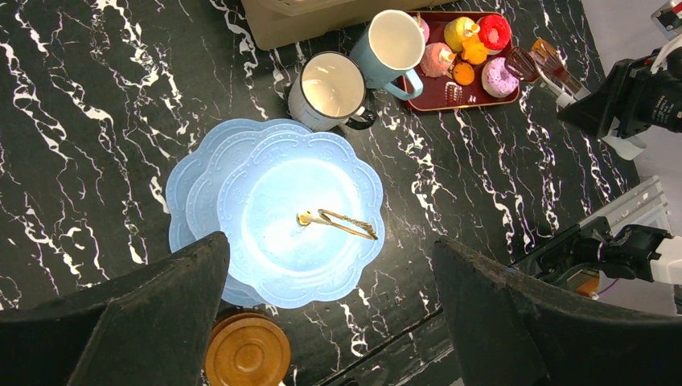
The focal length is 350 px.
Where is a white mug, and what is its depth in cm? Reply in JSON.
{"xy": [327, 88], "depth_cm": 44.2}
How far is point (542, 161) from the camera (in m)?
0.68
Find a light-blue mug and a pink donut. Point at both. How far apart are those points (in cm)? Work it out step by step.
Light-blue mug: pixel (387, 52), depth ≈ 45.7 cm
Pink donut: pixel (500, 84), depth ≈ 60.9 cm
Offset in the image plane ≈ 22.3 cm
Depth offset = 60.9 - 45.7 = 15.2 cm
Distance = sqrt(offset in the image plane^2 + depth offset^2) = sqrt(22.3^2 + 15.2^2) = 27.0 cm
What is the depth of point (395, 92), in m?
0.52
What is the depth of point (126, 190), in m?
0.45
